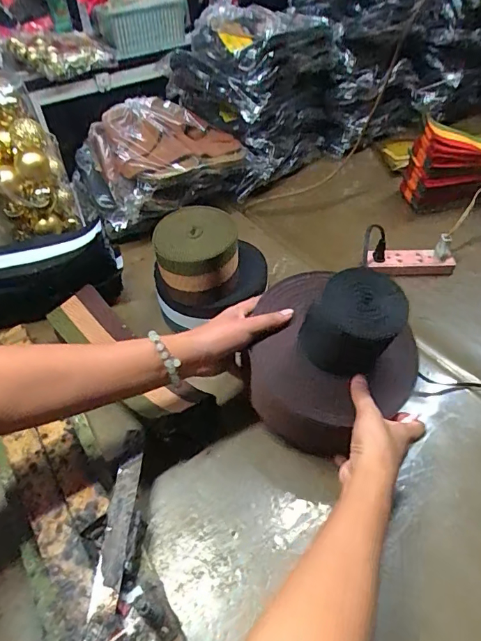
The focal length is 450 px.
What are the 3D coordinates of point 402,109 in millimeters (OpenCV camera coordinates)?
(422, -549, 1171)

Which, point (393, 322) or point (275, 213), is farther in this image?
point (275, 213)

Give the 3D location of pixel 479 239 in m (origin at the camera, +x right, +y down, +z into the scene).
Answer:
(0.444, -0.151, 0.837)

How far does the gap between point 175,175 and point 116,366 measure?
0.46m

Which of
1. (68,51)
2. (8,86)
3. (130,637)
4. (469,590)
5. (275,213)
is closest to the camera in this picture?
(130,637)

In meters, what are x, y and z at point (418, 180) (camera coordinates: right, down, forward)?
(0.354, -0.278, 0.894)

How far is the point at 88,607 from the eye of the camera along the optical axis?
40.0 centimetres

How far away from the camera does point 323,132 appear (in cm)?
102.6

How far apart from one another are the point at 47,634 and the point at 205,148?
2.455ft

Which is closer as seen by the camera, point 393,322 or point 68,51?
point 393,322

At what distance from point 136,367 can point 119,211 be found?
1.457 feet

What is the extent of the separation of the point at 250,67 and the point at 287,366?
58.5 centimetres

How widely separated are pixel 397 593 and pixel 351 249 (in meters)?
0.56

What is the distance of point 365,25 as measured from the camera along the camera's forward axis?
953 millimetres

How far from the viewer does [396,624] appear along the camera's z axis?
1.366 ft

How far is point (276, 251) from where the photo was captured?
32.50 inches

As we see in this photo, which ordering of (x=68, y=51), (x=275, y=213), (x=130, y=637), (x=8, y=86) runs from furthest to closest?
(x=68, y=51) > (x=275, y=213) > (x=8, y=86) > (x=130, y=637)

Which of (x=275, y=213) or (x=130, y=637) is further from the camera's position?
(x=275, y=213)

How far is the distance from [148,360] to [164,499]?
18.0 cm

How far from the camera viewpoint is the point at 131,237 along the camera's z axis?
31.81 inches

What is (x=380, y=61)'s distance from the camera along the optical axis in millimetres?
1007

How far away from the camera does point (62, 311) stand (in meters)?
0.65

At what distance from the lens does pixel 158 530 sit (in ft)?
1.60
